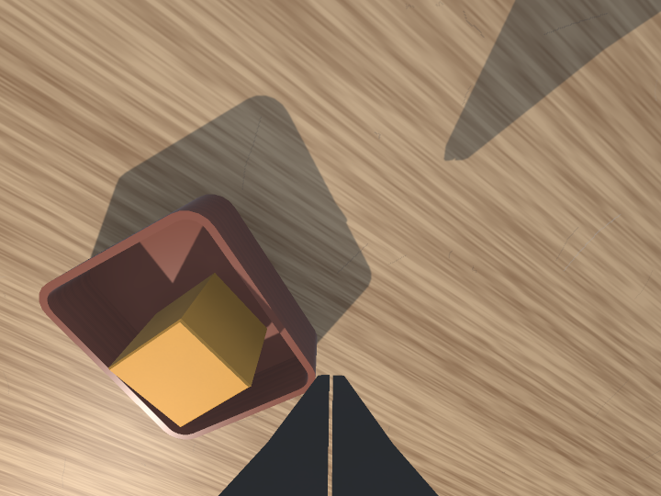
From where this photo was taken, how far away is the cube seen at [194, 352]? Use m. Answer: Approx. 0.111 meters
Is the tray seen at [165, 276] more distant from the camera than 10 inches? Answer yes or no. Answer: No
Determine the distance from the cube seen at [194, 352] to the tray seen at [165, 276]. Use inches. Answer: Approx. 1.8 inches
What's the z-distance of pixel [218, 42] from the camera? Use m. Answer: Approx. 0.111 meters
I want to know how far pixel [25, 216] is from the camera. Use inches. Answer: Approx. 5.2 inches
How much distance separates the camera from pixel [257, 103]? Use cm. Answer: Approx. 11.8 centimeters
